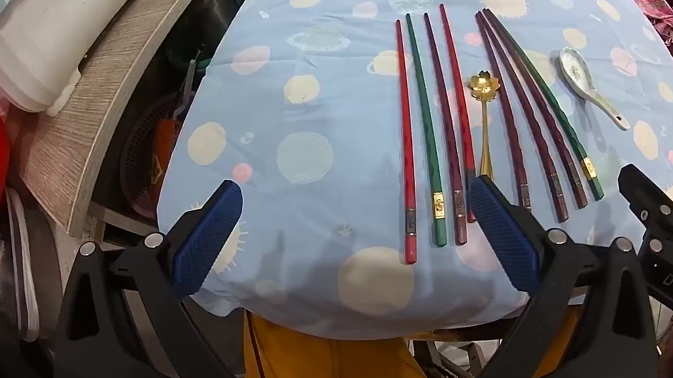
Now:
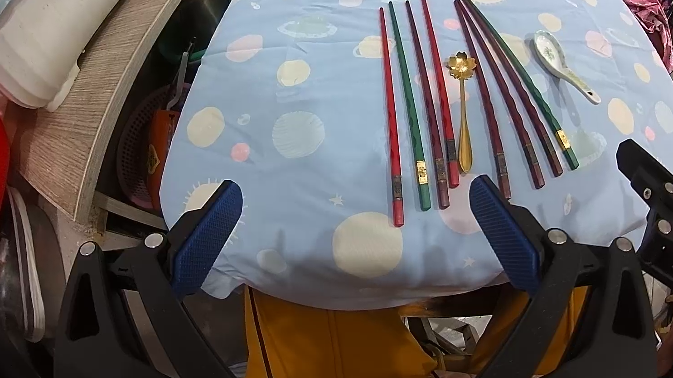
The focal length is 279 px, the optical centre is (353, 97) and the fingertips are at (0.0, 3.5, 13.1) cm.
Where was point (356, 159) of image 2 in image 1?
[366, 187]
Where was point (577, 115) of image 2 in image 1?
[603, 140]
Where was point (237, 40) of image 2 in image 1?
[244, 51]
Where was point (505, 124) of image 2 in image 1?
[529, 151]
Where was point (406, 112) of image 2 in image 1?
[423, 137]
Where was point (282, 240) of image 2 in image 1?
[282, 267]
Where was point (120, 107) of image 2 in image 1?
[119, 117]
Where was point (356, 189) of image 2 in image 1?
[366, 218]
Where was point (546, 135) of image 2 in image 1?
[572, 162]
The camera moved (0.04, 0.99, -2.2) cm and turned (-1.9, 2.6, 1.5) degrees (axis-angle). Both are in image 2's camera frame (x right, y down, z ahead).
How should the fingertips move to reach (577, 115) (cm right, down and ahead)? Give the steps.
Match in image 1: (603, 140)
Lens distortion: too large to triangulate
Depth by eye ≈ 21.5 cm
Right of the camera ≈ 22.6 cm
Down from the camera ≈ 1.8 cm
From the fingertips = (right, down, depth) - fingertips = (22.6, 1.8, 21.5) - (0.0, 3.5, 13.1) = (22.6, -1.7, 8.4) cm
If I closed now, would that point be between the fingertips? no
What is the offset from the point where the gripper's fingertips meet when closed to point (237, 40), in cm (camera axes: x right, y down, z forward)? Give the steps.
Match in image 1: (244, 51)
Lens distortion: too large to triangulate
Depth by eye ≈ 32.5 cm
Right of the camera ≈ -14.6 cm
Down from the camera ≈ -7.2 cm
From the fingertips = (right, down, depth) - fingertips = (-14.6, -7.2, 32.5) - (0.0, 3.5, 13.1) = (-14.6, -10.7, 19.4) cm
If I closed now, would that point be between the fingertips? no
